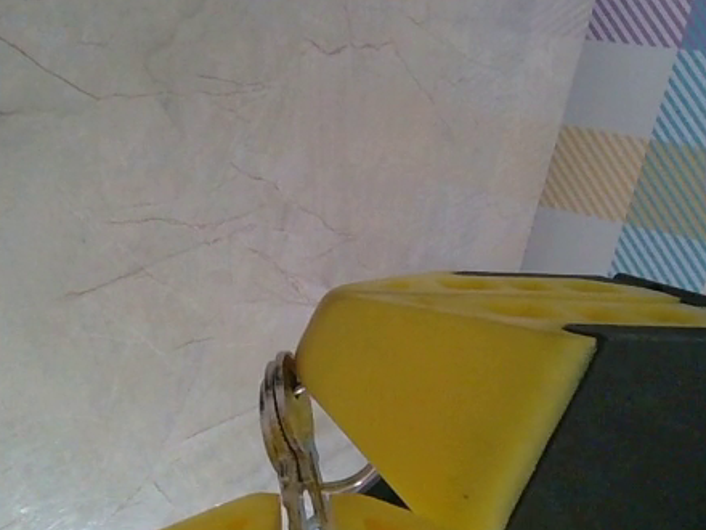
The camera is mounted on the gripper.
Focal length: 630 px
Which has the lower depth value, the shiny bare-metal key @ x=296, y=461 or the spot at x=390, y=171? the shiny bare-metal key @ x=296, y=461
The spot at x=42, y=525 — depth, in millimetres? 167 mm
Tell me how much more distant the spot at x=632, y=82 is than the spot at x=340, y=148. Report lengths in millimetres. 409 mm
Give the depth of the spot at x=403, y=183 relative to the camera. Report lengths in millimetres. 327 mm
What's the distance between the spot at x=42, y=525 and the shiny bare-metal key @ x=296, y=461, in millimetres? 113 mm
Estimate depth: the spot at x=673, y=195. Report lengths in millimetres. 662 mm
